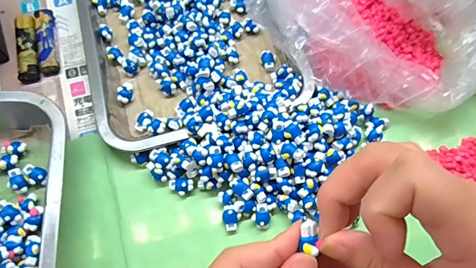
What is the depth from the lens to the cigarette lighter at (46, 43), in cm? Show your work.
Edge pixels: (43, 9), (50, 76)
Actual size across the line of sight ≈ 7.2 cm
Size in pixels = √((50 - 43)² + (76 - 9)²) = 67 px
Focal length ≈ 350 px
Distance from the camera = focal length × actual size / size in pixels = 350 × 7.2 / 67 = 37.6 cm
